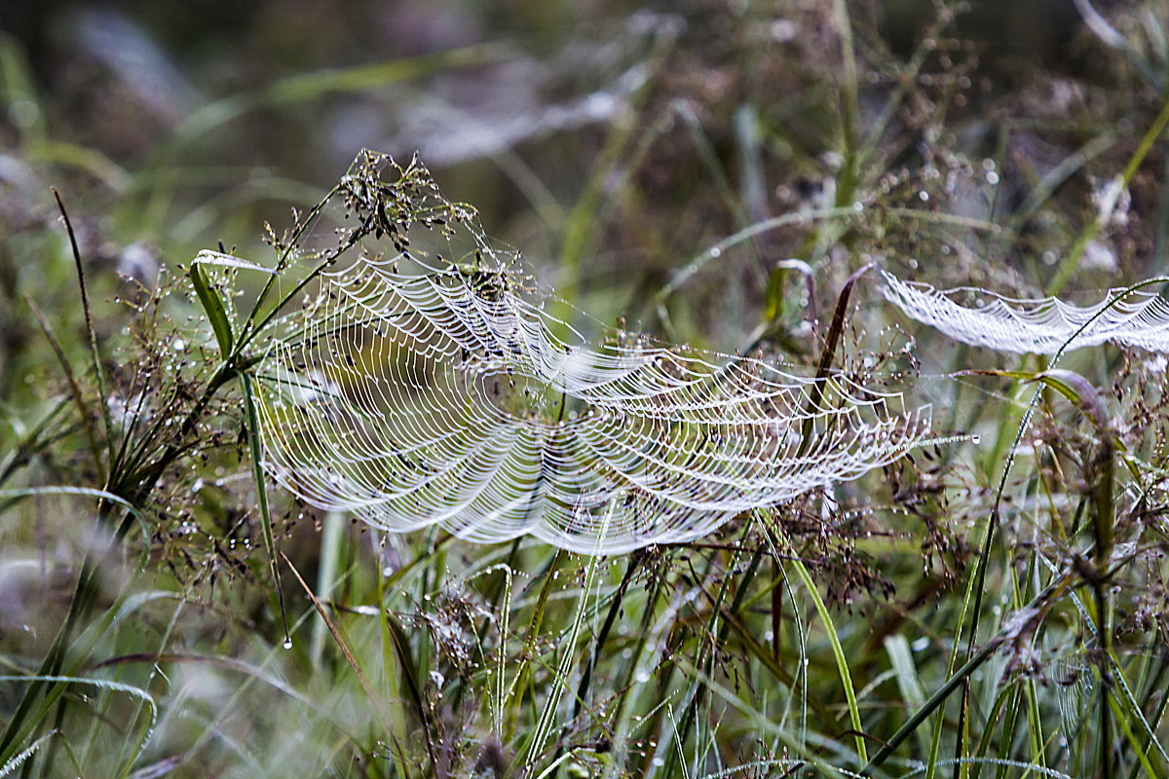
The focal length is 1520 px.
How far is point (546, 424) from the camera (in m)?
0.704
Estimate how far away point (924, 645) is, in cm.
74.1
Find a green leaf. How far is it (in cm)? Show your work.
Pixel: (212, 310)
Edges: (193, 263), (230, 352)
Size in the image = sqrt((230 - 193)^2 + (352 - 263)^2) = 96 px
True size ≈ 3.8 cm
Depth = focal length * true size / size in the image = 1520 * 3.8 / 96 = 60.2 cm
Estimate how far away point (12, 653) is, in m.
0.750
